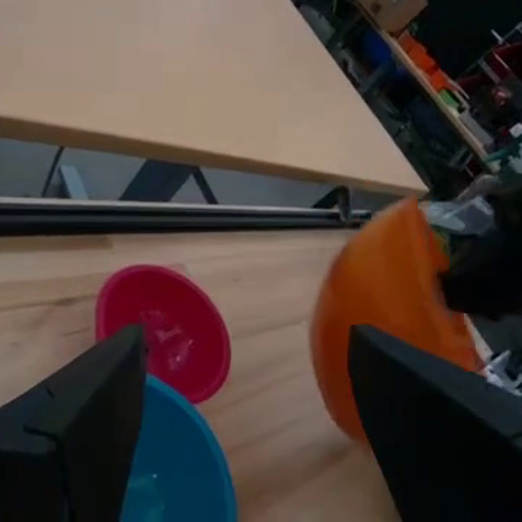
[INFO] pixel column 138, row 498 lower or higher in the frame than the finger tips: lower
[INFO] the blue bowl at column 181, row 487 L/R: left
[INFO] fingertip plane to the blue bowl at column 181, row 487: 0.143 metres
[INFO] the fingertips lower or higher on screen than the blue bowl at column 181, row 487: higher
